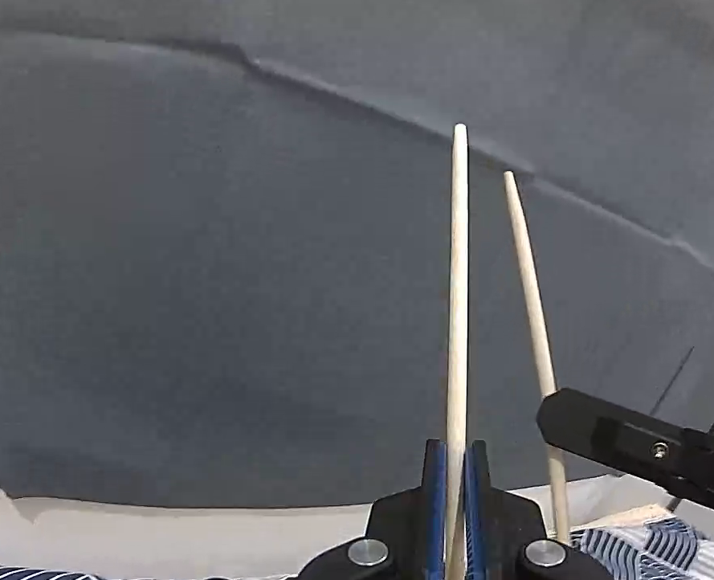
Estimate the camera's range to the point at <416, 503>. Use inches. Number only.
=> 3.6
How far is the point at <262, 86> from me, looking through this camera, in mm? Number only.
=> 251
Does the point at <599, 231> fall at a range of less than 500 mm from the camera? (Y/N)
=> Y.
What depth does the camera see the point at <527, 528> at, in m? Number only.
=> 0.080
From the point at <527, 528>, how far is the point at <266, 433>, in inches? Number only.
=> 11.3
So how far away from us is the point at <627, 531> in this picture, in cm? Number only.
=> 45.2
